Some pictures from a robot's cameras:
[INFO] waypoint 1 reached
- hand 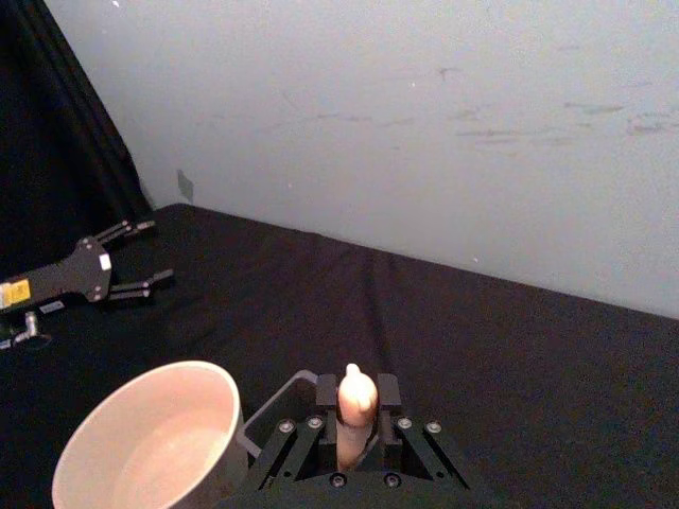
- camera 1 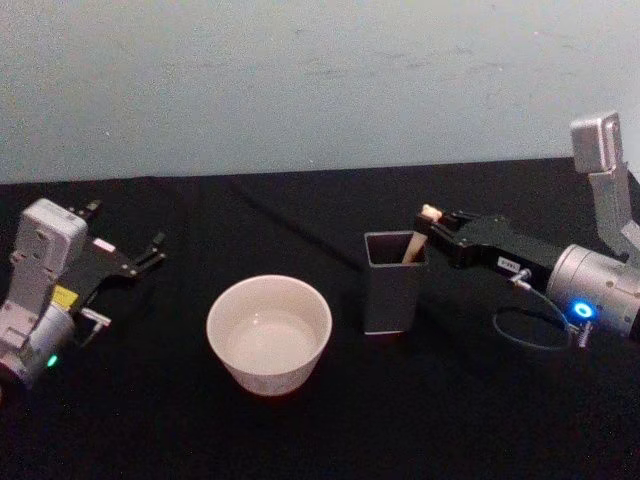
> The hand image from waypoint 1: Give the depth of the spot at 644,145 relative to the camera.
About 0.309 meters
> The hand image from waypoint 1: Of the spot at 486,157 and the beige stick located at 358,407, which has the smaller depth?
The beige stick located at 358,407
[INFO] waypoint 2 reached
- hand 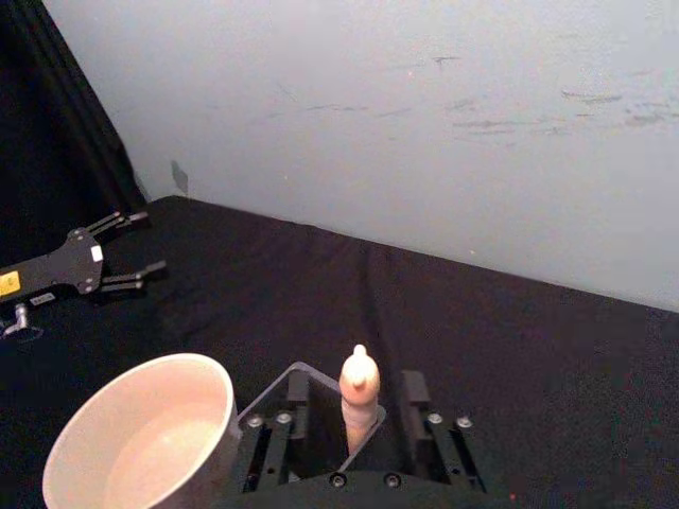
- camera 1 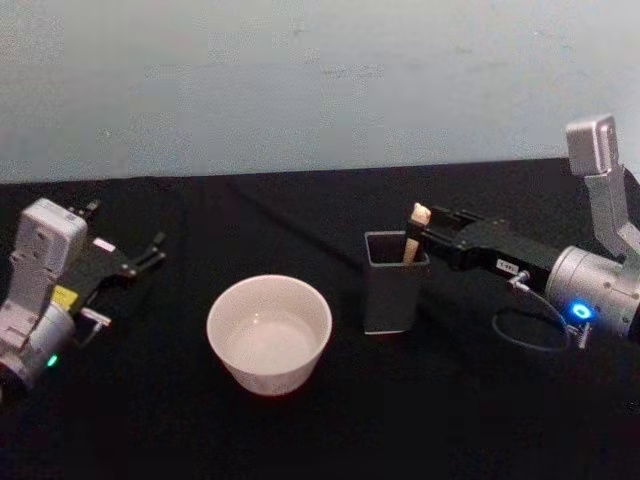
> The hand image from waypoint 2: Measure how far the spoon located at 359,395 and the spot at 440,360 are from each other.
About 0.217 meters
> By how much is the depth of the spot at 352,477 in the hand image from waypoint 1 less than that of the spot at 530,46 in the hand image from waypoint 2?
0.221 meters
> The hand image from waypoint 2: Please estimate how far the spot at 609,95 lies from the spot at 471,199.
About 0.153 meters
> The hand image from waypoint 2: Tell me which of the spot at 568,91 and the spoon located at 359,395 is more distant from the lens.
The spot at 568,91
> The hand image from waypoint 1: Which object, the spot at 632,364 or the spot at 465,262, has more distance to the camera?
The spot at 465,262
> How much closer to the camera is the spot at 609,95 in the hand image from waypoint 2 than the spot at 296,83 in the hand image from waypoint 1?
0.199 meters
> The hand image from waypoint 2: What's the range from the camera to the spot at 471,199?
About 0.432 meters
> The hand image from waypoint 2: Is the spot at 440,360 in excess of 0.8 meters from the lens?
No
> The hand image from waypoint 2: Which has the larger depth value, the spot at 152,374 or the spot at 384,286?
The spot at 384,286
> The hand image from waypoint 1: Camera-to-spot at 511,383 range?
About 0.341 meters
